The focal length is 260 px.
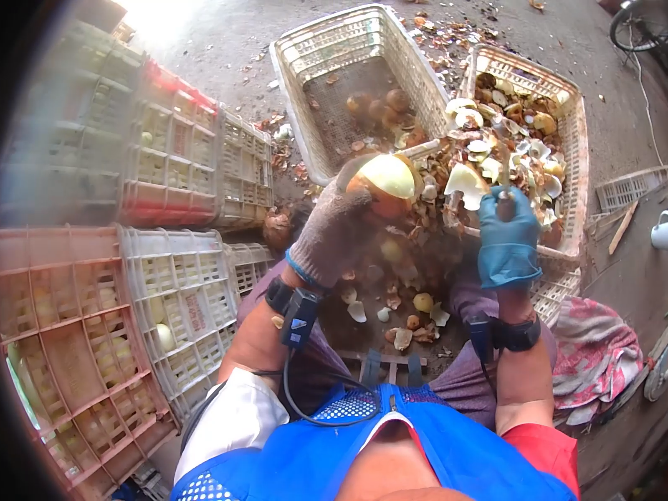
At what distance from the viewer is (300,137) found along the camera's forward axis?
1.750 ft

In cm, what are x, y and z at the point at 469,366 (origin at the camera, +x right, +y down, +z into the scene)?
(23.2, 20.5, 37.2)

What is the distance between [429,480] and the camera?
13.3 cm

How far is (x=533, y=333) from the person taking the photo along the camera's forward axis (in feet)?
0.71

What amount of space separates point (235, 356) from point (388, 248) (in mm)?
465

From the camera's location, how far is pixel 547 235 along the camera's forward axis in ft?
1.59

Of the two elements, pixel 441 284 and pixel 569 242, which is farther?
pixel 441 284

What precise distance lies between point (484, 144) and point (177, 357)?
0.69 metres

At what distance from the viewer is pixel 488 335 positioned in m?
0.26

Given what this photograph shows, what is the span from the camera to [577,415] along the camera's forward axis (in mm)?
289

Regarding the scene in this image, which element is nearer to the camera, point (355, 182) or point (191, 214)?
point (355, 182)

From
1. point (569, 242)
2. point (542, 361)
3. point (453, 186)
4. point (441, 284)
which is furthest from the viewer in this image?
point (441, 284)

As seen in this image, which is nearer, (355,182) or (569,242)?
(355,182)

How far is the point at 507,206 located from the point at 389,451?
0.915 ft

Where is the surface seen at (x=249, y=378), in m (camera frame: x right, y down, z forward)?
(-0.101, 0.142, 0.256)

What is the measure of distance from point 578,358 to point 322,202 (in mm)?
579

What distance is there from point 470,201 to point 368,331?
571 mm

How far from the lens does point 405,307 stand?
0.74m

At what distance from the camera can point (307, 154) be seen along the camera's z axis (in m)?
0.53

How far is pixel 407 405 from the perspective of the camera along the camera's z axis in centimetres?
25.5

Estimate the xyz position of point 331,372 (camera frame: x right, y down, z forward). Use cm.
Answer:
(-1.0, 19.9, 39.0)

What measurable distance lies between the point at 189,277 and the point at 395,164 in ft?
1.40

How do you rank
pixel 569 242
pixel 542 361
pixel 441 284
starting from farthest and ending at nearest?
1. pixel 441 284
2. pixel 569 242
3. pixel 542 361
